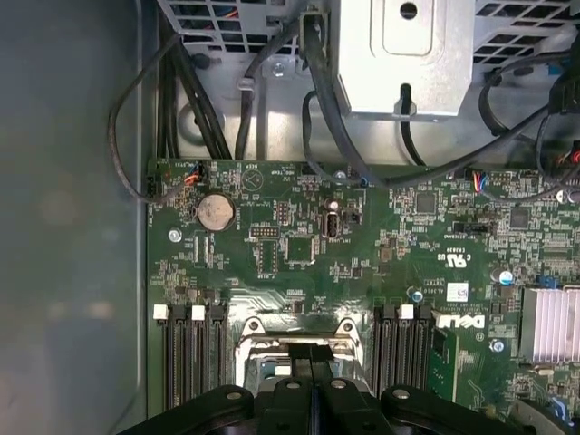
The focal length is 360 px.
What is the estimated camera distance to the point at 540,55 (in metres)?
0.195

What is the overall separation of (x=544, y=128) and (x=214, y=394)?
8.73 inches

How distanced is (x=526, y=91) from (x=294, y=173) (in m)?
0.160

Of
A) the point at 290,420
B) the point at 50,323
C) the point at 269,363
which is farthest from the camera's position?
the point at 269,363

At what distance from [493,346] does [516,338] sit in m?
0.016

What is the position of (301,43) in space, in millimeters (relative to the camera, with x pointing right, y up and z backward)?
(5, 73, -145)

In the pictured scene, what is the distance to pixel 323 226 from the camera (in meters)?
0.207

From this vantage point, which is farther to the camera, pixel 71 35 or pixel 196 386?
pixel 196 386

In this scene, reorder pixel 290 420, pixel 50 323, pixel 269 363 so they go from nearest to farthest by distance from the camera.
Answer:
1. pixel 290 420
2. pixel 50 323
3. pixel 269 363

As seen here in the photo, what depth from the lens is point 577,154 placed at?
20.9 cm

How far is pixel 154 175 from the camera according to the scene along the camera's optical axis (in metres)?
0.200

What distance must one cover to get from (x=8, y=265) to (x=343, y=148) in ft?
0.406

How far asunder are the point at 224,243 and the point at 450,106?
13.8 cm

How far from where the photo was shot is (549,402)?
0.732 ft

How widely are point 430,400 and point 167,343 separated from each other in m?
0.157

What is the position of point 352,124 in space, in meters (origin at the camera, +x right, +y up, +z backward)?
(0.039, 0.061, -0.223)

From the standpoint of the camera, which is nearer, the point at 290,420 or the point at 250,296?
the point at 290,420

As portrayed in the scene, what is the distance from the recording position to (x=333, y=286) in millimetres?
215

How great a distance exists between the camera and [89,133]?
0.148 metres

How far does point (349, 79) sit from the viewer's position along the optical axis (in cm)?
12.6

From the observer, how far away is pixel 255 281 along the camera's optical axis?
0.213m

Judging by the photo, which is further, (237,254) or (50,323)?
(237,254)

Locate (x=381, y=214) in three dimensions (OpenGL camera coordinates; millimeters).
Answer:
(54, 5, -214)
